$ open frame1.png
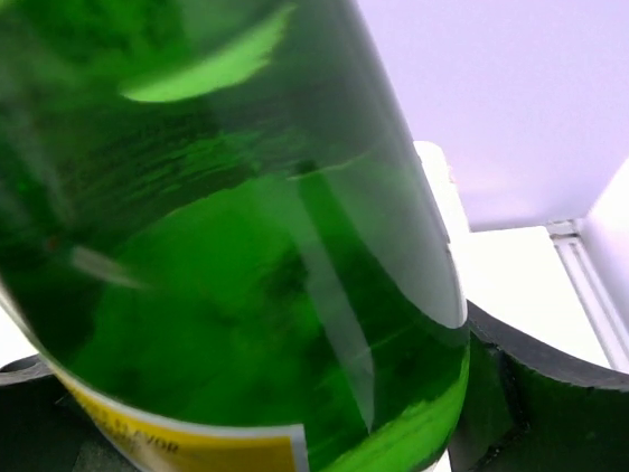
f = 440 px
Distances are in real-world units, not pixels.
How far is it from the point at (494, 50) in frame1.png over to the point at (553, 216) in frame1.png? Straight line: 0.357 m.
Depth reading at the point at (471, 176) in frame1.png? Looks like 0.590 m.
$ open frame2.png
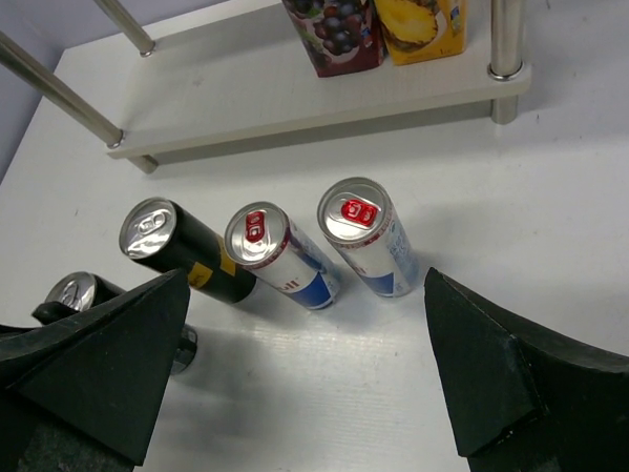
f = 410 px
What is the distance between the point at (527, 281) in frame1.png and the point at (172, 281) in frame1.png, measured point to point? I get 0.663 m.
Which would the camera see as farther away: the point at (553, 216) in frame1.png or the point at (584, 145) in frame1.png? the point at (553, 216) in frame1.png
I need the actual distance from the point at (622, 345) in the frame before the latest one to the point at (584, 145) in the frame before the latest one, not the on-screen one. Somewhere around 0.282 m.
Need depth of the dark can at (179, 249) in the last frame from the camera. About 0.329 m from the camera.
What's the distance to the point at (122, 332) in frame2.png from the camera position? Depth: 0.102 m.
